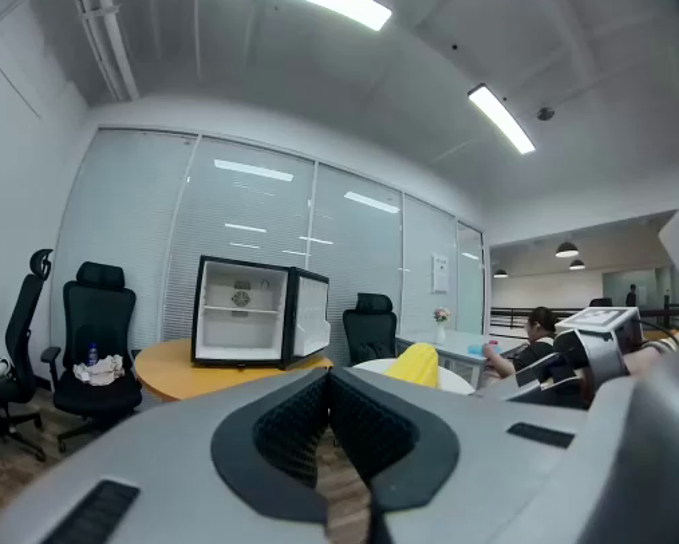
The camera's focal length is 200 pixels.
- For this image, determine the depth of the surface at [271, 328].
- approximately 3 ft
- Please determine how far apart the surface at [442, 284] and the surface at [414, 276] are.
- approximately 2 ft
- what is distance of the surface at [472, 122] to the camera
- approximately 7 ft
